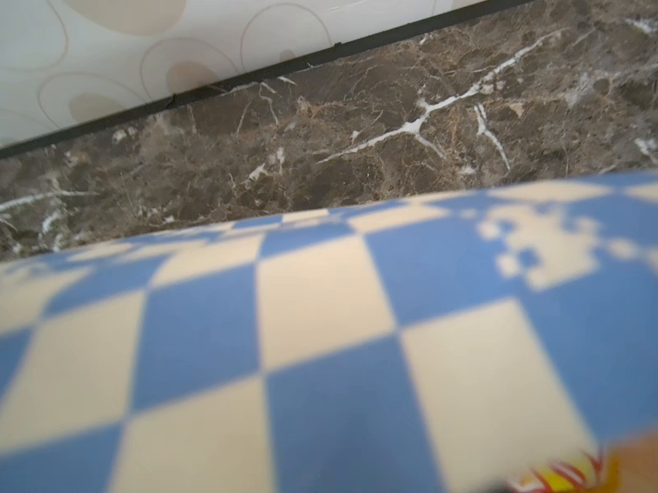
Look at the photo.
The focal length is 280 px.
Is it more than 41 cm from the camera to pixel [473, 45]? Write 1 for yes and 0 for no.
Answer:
0
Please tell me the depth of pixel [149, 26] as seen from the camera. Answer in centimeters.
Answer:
Its depth is about 26.8 cm.
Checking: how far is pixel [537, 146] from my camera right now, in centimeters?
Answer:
Somewhere near 25.3 cm.
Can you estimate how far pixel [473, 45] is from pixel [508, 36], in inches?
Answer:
About 1.5 in, straight-line.
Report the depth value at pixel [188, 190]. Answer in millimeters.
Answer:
Roughly 287 mm from the viewpoint.
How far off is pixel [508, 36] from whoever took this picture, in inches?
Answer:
Maybe 10.9 in.
